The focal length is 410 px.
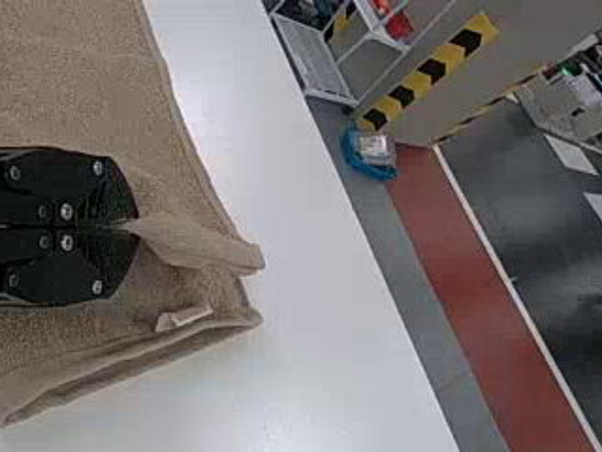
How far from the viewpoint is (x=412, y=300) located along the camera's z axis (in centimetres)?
189.5

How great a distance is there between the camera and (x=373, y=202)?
209.1cm

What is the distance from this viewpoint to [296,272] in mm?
346

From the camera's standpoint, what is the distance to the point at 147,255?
255mm

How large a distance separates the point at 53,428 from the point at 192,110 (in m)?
0.265

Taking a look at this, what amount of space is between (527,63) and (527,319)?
150.0 centimetres

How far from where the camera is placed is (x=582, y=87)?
6633 millimetres

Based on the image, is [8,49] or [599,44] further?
[599,44]

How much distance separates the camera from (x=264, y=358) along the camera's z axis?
0.285 metres

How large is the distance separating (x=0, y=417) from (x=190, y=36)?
36.5 centimetres

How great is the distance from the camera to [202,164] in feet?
1.043

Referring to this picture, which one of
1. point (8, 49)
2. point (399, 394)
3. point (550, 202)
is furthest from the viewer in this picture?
point (550, 202)

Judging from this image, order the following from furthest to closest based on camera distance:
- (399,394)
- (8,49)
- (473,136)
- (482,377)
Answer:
(473,136) > (482,377) > (399,394) > (8,49)

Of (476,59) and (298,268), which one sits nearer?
(298,268)

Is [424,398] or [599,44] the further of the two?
[599,44]

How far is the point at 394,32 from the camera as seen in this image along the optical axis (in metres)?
1.925

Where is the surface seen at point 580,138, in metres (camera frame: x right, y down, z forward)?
(4.540, -1.428, 6.905)

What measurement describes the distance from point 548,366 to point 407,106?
1.720m

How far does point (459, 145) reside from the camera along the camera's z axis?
3362 millimetres

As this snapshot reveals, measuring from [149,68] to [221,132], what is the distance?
79mm

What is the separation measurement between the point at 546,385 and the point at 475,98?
1.655 meters

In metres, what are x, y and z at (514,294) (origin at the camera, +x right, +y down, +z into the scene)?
(1.335, 0.432, 2.644)

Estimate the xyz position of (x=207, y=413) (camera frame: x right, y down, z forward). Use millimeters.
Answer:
(-56, 113, 242)
